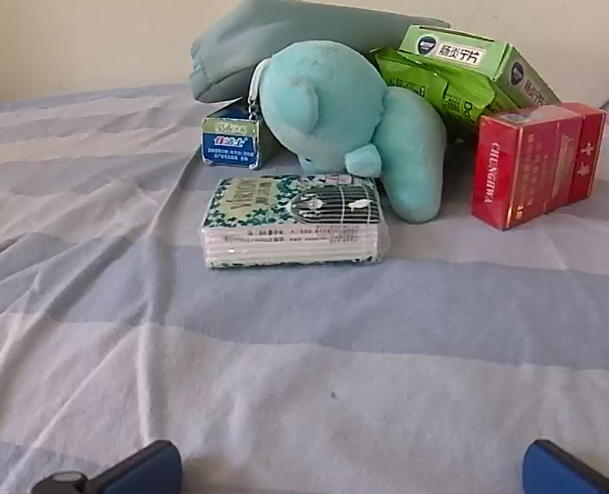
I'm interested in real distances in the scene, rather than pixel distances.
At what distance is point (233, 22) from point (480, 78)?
0.126 metres

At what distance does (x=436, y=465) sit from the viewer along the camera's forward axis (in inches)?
5.02

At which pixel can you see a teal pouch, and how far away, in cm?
(279,38), 25.4 cm

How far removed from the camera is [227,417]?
0.145m

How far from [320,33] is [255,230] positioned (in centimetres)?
12.6

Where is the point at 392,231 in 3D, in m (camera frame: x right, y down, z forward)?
(0.039, -0.007, 0.232)

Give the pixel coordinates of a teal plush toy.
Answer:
(355, 120)

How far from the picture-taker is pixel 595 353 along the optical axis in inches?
6.31

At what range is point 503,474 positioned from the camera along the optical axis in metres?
0.123

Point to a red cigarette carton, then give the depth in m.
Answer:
(535, 165), 0.225 m

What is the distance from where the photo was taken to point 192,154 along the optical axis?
32.5 cm

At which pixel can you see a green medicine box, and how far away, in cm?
(469,61), 25.2 cm

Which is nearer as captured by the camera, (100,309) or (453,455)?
(453,455)

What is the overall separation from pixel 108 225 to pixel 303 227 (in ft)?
0.355

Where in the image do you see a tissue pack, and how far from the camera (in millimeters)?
(292, 220), 202 millimeters

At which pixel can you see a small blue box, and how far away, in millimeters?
(232,140), 292 millimeters

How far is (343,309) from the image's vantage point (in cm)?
18.5

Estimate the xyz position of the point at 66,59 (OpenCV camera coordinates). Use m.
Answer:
(-0.271, -0.222, 0.530)

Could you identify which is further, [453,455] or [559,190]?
[559,190]

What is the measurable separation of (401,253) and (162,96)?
0.344 metres

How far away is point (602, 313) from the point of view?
178mm

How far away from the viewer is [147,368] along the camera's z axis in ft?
0.531

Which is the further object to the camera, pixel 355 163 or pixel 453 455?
pixel 355 163
